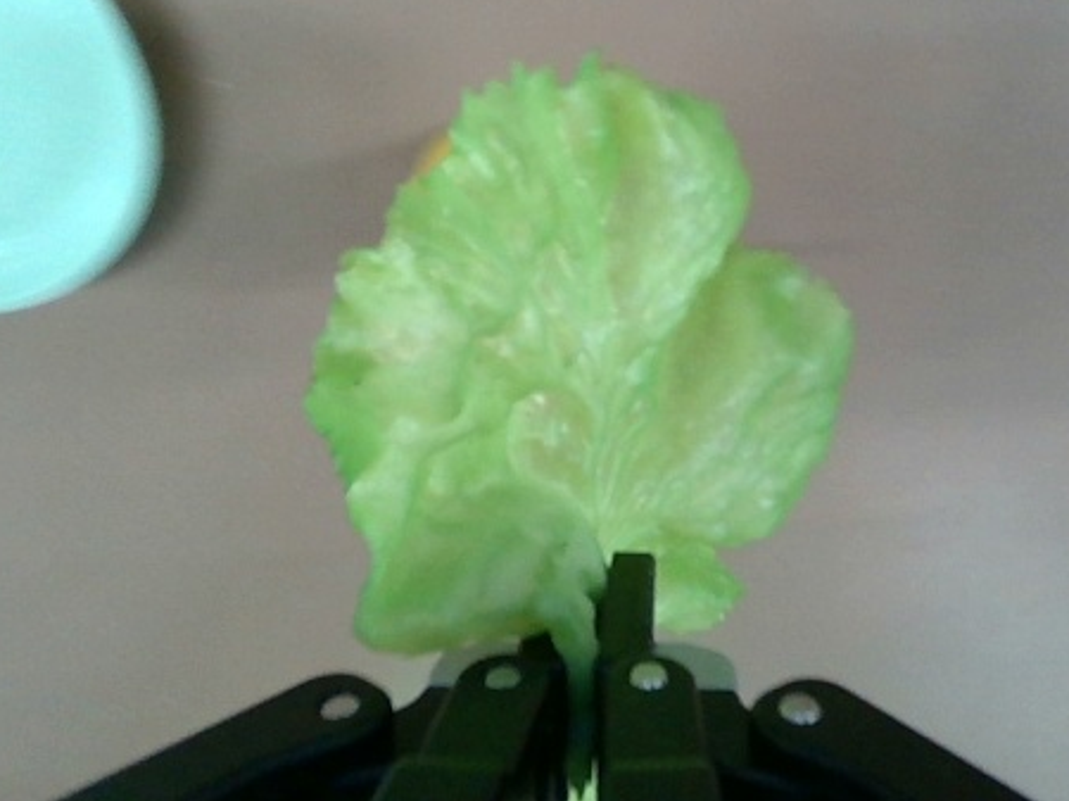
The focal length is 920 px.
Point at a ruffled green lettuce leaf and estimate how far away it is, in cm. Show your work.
Location: (576, 390)
Opposite edges: (505, 643), (656, 88)
Size in the image = sqrt((656 - 505)^2 + (643 - 88)^2) = 575 px
Physical size: about 8.4 cm
Distance from the camera = focal length * physical size / size in the image = 920 * 8.4 / 575 = 13.4 cm
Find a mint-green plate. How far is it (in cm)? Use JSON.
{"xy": [5, 105], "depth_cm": 36.5}
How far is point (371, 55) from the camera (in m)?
0.376
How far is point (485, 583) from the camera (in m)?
0.131
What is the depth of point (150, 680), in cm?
55.6
